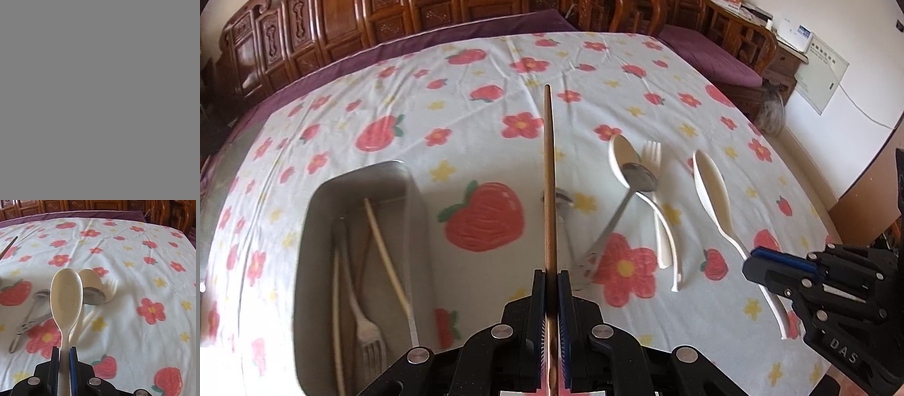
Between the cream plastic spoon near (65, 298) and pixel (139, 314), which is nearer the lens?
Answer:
The cream plastic spoon near (65, 298), I think.
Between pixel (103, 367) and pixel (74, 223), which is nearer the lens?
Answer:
Pixel (103, 367), I think.
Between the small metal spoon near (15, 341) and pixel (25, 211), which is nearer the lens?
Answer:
The small metal spoon near (15, 341), I think.
